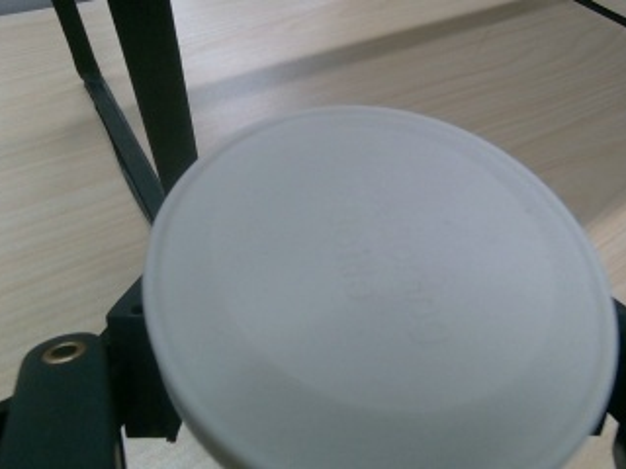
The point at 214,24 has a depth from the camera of 13.7 inches.
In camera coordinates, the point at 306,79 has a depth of 11.9 inches.
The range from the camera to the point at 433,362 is 2.5 inches.
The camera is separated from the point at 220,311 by 2.6 inches.
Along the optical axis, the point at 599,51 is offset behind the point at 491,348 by 11.7 inches.
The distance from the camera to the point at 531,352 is 2.6 inches.
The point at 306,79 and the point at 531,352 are 10.7 inches apart.
